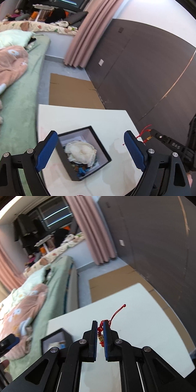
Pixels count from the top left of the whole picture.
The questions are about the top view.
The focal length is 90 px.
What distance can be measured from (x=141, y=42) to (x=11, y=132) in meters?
1.21

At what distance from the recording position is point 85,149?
0.19 meters

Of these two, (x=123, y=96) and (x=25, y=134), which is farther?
(x=123, y=96)

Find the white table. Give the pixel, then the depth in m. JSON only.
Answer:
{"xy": [83, 116], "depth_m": 0.344}

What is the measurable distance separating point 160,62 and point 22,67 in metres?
0.99

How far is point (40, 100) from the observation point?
0.80 m

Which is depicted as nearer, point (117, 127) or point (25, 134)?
point (25, 134)

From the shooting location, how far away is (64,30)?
1.18 m

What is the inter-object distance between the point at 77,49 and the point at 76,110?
1.35 metres

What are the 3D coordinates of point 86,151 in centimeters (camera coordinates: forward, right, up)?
(19.1, -2.5, -12.1)

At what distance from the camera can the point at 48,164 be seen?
163 millimetres

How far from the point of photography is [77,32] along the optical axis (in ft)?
3.97

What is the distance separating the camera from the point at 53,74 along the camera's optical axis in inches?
48.41

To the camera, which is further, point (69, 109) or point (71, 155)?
point (69, 109)

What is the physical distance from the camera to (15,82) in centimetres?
27.7

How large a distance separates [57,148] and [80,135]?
0.303 feet

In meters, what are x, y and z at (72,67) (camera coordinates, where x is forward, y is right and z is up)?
(1.656, -0.464, 0.576)

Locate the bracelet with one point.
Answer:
[145, 136]

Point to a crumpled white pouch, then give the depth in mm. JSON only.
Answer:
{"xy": [80, 153], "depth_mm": 184}

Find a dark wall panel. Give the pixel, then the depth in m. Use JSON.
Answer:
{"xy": [150, 72], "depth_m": 0.752}

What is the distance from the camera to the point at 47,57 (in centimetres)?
139.1
